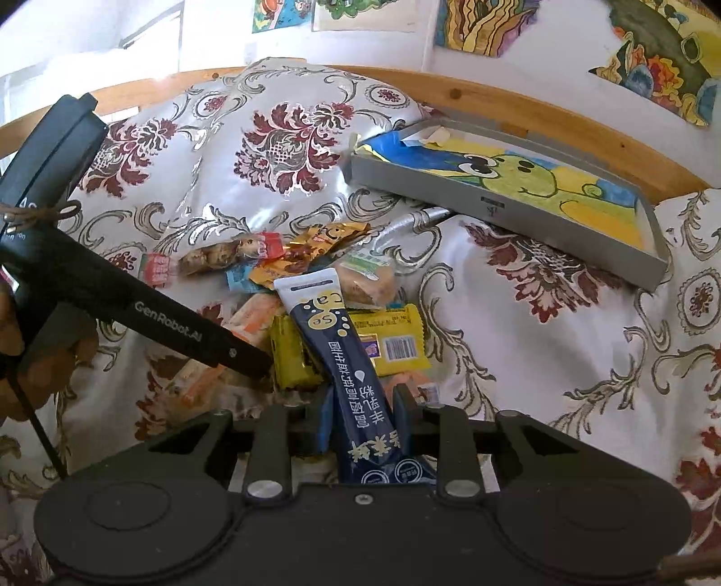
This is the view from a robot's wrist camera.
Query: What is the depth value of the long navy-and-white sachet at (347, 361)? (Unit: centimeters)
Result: It's roughly 15.3 cm from the lens.
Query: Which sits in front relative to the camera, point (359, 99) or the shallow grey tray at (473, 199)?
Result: The shallow grey tray at (473, 199) is closest.
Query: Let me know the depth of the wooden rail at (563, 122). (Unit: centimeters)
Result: 38.5 cm from the camera.
